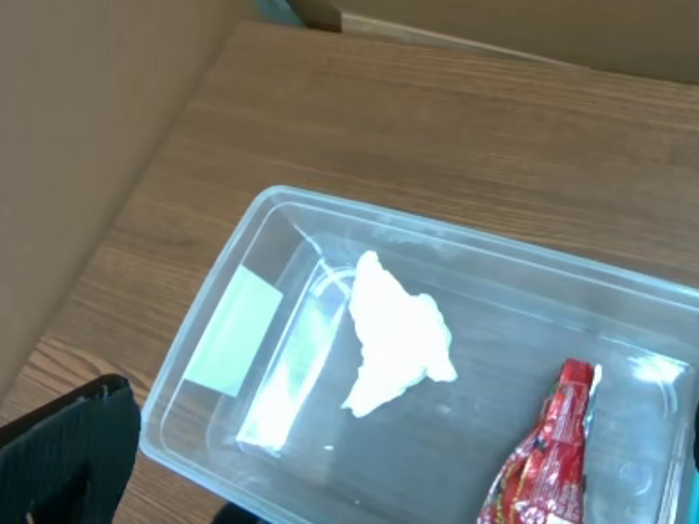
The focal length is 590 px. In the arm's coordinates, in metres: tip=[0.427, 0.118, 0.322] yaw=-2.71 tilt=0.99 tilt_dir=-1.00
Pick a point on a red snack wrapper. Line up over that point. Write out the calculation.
Red snack wrapper: pixel (539, 487)
Going straight down, the gripper lands at: (520, 499)
Gap right in the image ≈ 0.012 m
Gap up in the image ≈ 0.007 m
Image right, in the arm's axes = (cos(yaw), sin(yaw)) = (cos(-2.71), sin(-2.71)) = (-0.908, -0.418)
Image up, in the arm's axes = (-sin(yaw), cos(yaw)) = (0.418, -0.908)
Move = gap right · image right + gap up · image up = 0.012 · (-0.908, -0.418) + 0.007 · (0.418, -0.908) = (-0.008, -0.011) m
Goal = tip + move = (0.427, 0.118) + (-0.008, -0.011) = (0.419, 0.107) m
Length of the move = √((-0.008)² + (-0.011)²) = 0.014 m
Lined up before moving (within 0.02 m)? 0.014 < 0.02, so yes
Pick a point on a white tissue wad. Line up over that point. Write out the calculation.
White tissue wad: pixel (400, 326)
Going straight down, the gripper lands at: (520, 499)
Gap right in the image ≈ -0.070 m
Gap up in the image ≈ 0.104 m
Image right, in the arm's axes = (cos(yaw), sin(yaw)) = (cos(-2.71), sin(-2.71)) = (-0.908, -0.418)
Image up, in the arm's axes = (-sin(yaw), cos(yaw)) = (0.418, -0.908)
Move = gap right · image right + gap up · image up = -0.070 · (-0.908, -0.418) + 0.104 · (0.418, -0.908) = (0.107, -0.065) m
Goal = tip + move = (0.427, 0.118) + (0.107, -0.065) = (0.534, 0.053) m
Length of the move = √(0.107² + (-0.065)²) = 0.125 m
Lined up before moving (within 0.02 m)? 0.125 ≥ 0.02, so no
